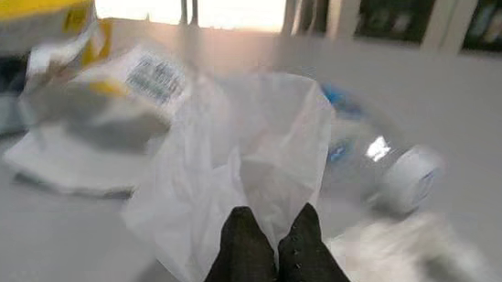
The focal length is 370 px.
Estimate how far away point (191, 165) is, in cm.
13.4
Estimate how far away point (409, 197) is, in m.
0.196
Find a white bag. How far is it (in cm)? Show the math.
Position in the image: (246, 143)
Edge pixels: (181, 280), (288, 74)
Span in the image = √((288 − 181)² + (280 − 74)²) = 232 px
Real span ≈ 8.6 cm
Distance from the camera = focal length × real span / span in the image = 370 × 8.6 / 232 = 13.7 cm
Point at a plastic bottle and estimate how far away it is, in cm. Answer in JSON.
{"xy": [392, 178], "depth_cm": 20.2}
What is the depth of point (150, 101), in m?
0.218
